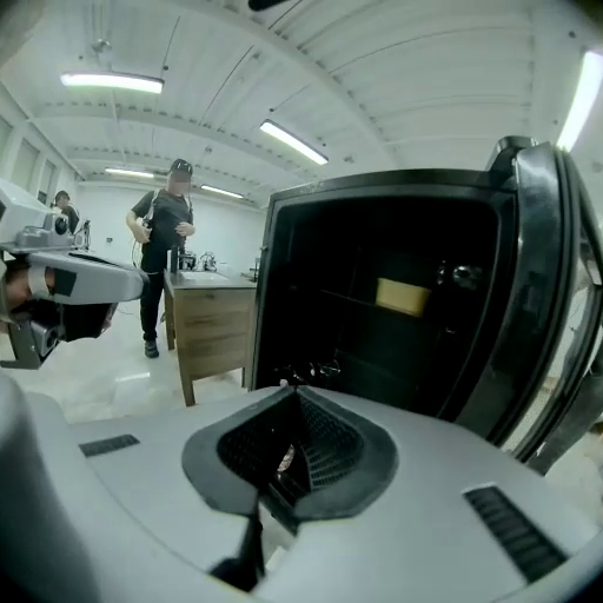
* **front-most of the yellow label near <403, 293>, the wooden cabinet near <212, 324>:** The yellow label.
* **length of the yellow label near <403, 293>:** 9.3 centimetres.
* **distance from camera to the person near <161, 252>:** 115.9 centimetres.
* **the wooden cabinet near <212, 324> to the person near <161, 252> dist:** 84.2 centimetres.
